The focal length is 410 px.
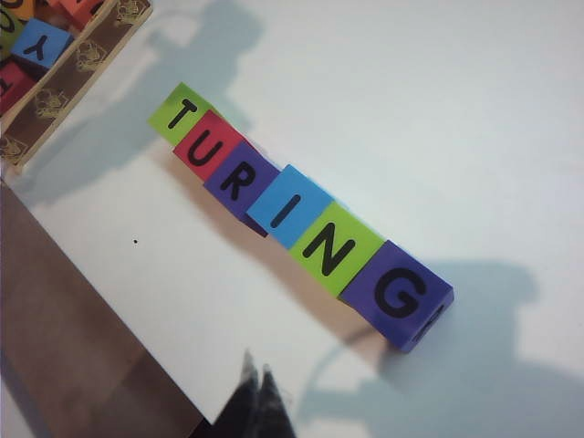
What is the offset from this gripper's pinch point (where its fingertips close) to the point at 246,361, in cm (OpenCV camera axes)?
(-3.2, 7.9, 24.0)

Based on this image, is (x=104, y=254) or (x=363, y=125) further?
(x=104, y=254)

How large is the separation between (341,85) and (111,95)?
0.289 meters

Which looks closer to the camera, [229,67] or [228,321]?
[228,321]

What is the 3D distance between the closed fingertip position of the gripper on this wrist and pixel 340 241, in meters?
0.196

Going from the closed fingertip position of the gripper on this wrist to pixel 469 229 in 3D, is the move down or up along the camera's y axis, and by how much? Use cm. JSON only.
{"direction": "up", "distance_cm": 2.8}

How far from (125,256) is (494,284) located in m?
0.332

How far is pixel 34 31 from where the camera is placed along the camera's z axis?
49.0 cm

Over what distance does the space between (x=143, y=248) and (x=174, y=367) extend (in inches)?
4.74

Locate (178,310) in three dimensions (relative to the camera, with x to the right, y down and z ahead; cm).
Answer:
(-10.7, 8.4, 37.4)

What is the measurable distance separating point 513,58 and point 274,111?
211 mm

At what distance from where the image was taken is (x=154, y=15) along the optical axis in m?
0.523

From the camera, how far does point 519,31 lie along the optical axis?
344 millimetres

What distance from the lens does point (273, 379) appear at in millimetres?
324

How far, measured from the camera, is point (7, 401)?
411mm

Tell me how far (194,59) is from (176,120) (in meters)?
0.129

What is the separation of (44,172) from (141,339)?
0.262m

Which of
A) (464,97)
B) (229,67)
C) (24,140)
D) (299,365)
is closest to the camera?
(299,365)

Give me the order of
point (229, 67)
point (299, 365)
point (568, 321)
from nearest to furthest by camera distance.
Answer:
1. point (568, 321)
2. point (299, 365)
3. point (229, 67)

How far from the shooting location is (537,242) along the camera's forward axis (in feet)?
0.950

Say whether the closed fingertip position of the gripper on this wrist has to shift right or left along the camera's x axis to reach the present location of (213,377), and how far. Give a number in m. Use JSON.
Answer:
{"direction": "left", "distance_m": 0.060}

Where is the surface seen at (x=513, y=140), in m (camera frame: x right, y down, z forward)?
(0.164, -0.058, 0.318)

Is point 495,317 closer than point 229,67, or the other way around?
point 495,317

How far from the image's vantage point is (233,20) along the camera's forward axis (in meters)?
0.470

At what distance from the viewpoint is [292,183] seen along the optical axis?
31.5 centimetres

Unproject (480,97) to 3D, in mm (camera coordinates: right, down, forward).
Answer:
(148, -98, 338)

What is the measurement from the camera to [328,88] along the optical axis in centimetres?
39.3
